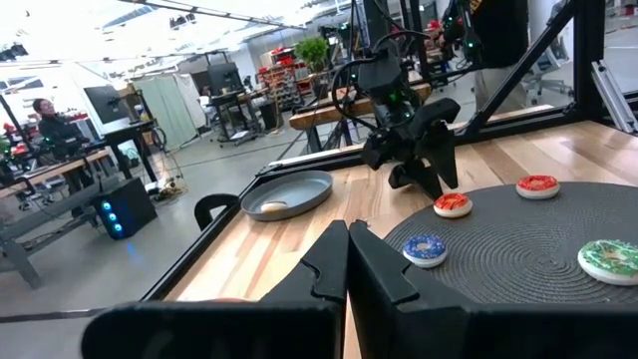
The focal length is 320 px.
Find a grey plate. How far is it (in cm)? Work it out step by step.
Position in the image: (302, 188)
Edges: (244, 211), (332, 182)
Apparent size = √((332 - 244)² + (211 - 182)²) = 93 px
Physical size ≈ 19.6 cm
Distance from the camera = focal length × physical size / apparent size = 320 × 19.6 / 93 = 67.4 cm
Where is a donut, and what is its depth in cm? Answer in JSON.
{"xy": [608, 257], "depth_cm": 29.7}
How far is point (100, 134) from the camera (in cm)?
339.9
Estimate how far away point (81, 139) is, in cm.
327.2
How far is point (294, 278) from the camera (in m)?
0.066
